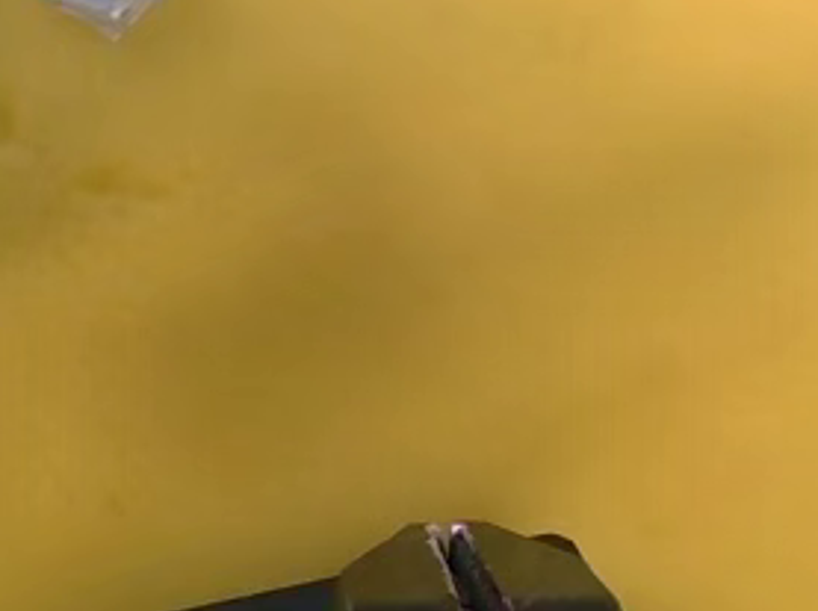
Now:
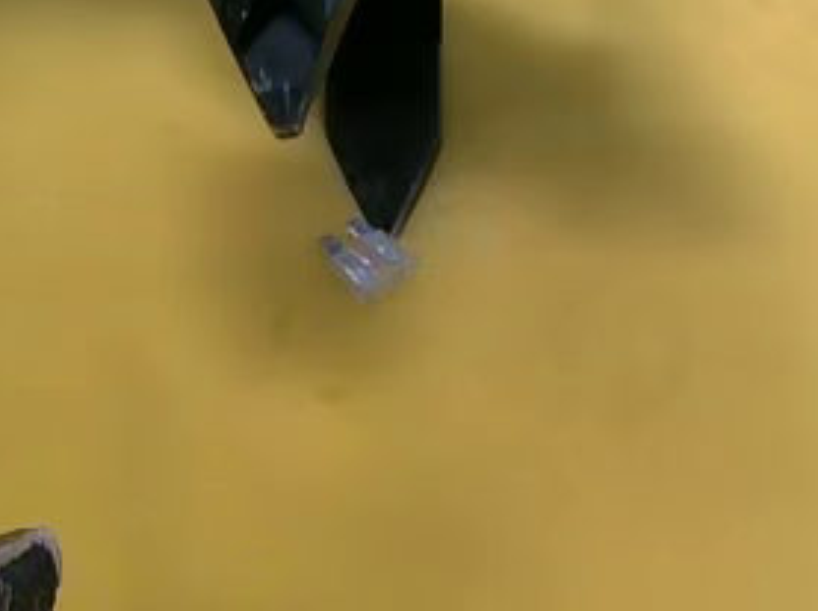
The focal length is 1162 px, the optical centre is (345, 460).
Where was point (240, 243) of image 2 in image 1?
out of view
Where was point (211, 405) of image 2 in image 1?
out of view
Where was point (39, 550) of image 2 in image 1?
on the gripper
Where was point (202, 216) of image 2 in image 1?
out of view
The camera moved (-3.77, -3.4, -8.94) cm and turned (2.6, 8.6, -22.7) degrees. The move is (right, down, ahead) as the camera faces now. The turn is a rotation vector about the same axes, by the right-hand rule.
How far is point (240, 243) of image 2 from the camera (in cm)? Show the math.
In image 1: out of view, so can't triangulate
Estimated depth ≈ 25.8 cm
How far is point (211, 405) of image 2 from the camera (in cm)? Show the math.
In image 1: out of view, so can't triangulate
Estimated depth ≈ 23.9 cm
